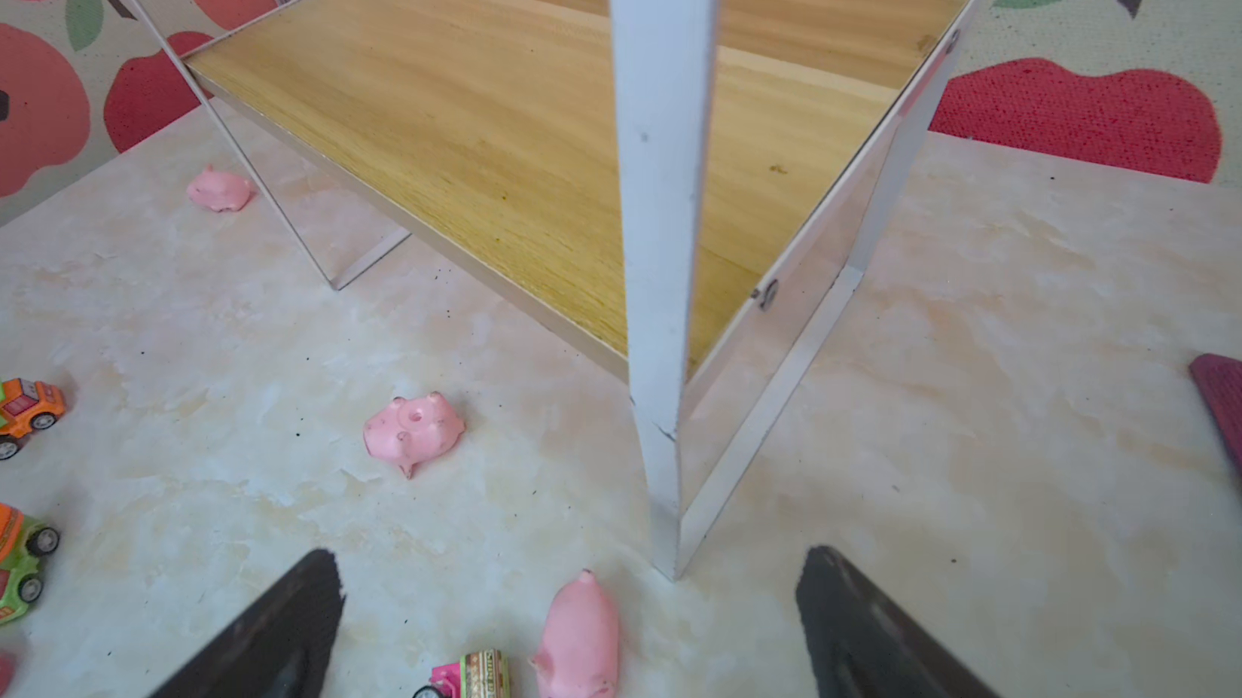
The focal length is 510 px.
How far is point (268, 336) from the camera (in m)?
0.35
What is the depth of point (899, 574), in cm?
21.3
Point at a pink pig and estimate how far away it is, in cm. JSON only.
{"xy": [574, 662], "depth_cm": 19.2}
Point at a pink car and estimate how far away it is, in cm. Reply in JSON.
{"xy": [468, 688], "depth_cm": 19.1}
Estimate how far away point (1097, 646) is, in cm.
19.0
